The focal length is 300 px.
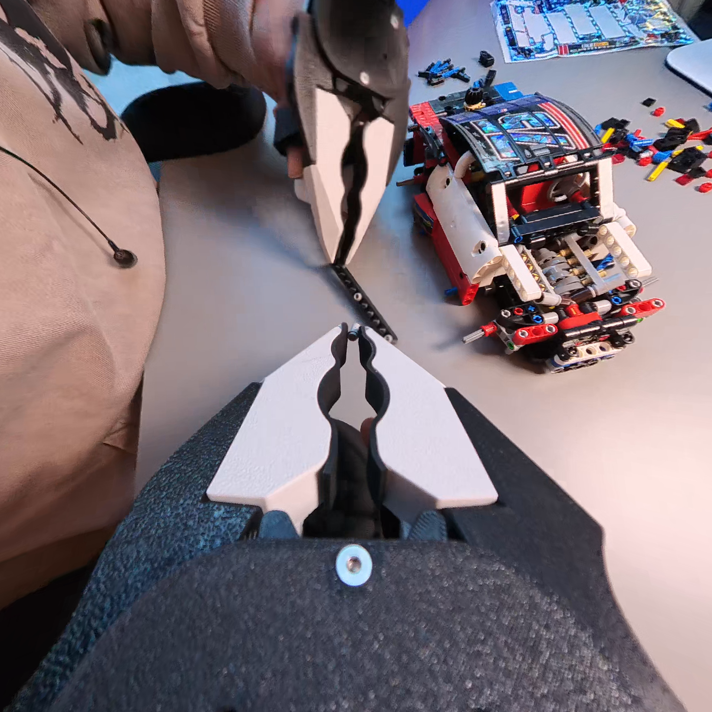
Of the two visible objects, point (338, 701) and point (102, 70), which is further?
point (102, 70)

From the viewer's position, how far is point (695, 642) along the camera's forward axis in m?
0.133

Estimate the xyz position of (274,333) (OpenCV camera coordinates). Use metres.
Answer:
(-0.062, -0.017, 0.228)

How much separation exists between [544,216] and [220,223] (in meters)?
0.269

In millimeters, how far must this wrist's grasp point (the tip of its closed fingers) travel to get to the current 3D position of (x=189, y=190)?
285

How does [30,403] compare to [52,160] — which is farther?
[52,160]

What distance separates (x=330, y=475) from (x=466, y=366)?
0.502 ft

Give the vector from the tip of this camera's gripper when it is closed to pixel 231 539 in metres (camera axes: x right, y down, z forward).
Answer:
(-0.023, 0.049, -0.096)

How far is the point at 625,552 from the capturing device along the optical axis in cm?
14.9

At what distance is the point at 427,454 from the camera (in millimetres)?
73

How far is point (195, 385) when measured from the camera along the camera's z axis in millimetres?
216

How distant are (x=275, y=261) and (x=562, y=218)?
0.209 meters

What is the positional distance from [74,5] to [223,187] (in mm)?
142

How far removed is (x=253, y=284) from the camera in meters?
0.250

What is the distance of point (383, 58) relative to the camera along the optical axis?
19.5 centimetres

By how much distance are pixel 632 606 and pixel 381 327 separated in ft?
0.637

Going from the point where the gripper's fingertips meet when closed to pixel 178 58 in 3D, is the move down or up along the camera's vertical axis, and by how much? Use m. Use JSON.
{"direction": "up", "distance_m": 0.231}

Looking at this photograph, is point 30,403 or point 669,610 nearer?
point 669,610

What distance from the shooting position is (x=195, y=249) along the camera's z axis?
0.902 feet

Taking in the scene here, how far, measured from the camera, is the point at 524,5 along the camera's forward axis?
1.316 ft

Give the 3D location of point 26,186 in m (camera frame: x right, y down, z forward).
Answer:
(-0.186, -0.096, 0.169)

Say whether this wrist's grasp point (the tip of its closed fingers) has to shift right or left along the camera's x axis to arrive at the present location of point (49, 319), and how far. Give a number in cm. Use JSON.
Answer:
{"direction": "left", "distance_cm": 17.0}

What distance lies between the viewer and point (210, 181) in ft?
1.035

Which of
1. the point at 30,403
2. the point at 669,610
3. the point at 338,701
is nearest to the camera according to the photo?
the point at 338,701

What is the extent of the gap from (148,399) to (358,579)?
0.727 feet

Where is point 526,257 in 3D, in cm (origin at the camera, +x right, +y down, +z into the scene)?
(10.6, -6.1, 18.7)

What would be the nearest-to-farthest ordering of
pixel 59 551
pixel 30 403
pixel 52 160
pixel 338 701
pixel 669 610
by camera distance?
pixel 338 701
pixel 669 610
pixel 30 403
pixel 52 160
pixel 59 551
